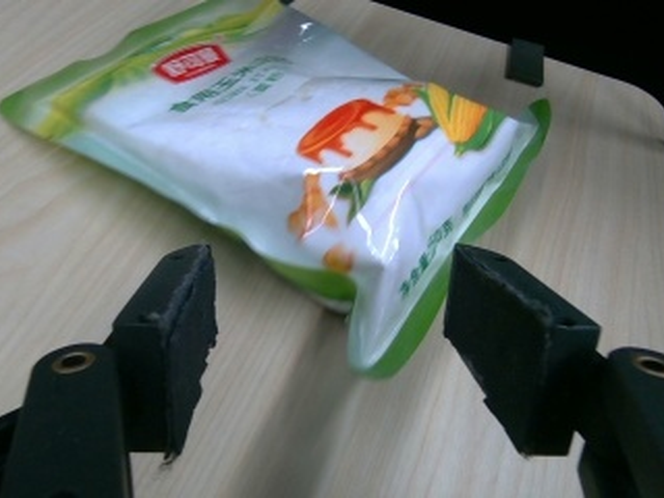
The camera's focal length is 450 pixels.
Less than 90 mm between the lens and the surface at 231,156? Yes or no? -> No
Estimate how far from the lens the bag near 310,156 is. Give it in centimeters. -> The bag near 310,156 sits about 14.9 cm away.
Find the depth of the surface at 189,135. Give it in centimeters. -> Roughly 16.1 cm from the viewpoint.
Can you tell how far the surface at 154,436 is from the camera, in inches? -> The surface at 154,436 sits about 2.7 in away.
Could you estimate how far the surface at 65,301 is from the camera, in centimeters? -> The surface at 65,301 sits about 14.9 cm away.
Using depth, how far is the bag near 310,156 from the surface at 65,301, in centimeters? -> The distance is about 9.8 cm.
